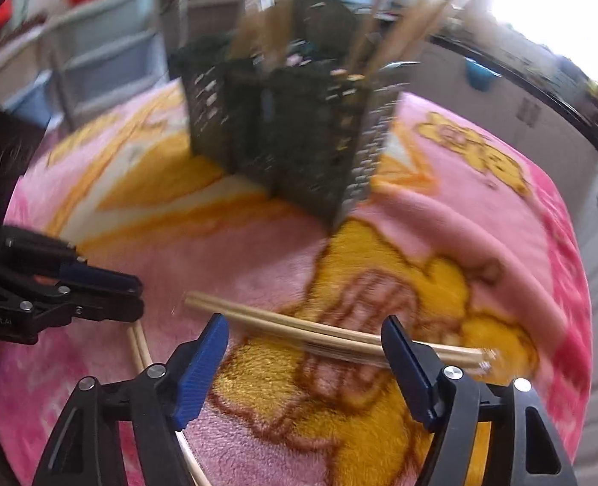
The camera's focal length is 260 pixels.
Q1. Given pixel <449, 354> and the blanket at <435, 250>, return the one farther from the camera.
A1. the blanket at <435, 250>

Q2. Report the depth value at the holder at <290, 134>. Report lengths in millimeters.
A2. approximately 162 mm

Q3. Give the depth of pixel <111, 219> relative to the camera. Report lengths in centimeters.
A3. approximately 18.6 cm

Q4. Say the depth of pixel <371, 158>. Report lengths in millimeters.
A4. approximately 173 mm

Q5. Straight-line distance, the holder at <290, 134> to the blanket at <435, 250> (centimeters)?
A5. approximately 13.9 cm

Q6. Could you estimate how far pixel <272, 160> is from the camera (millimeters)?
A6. approximately 188 mm

